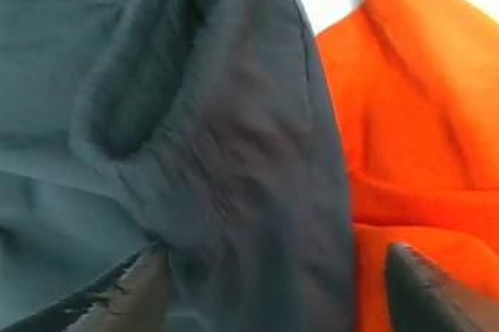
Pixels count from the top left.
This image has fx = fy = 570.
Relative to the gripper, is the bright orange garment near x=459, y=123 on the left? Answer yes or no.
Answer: no
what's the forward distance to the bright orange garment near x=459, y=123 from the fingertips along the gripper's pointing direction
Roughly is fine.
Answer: approximately 0.10 metres
